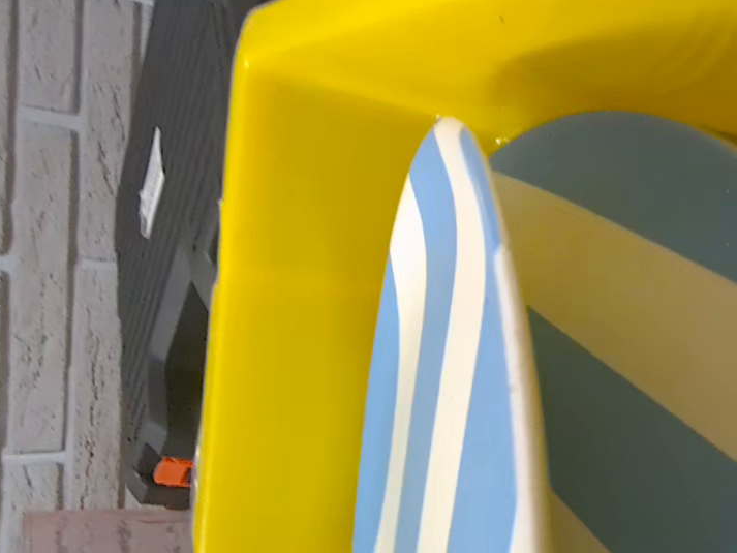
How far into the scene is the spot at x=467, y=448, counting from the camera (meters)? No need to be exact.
0.11 m.

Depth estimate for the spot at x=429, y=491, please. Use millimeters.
138 mm.

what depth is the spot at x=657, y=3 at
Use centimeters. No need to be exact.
10 cm.

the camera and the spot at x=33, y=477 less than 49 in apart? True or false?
True.

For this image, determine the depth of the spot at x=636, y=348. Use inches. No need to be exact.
6 in.

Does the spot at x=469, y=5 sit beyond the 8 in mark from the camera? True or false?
False.

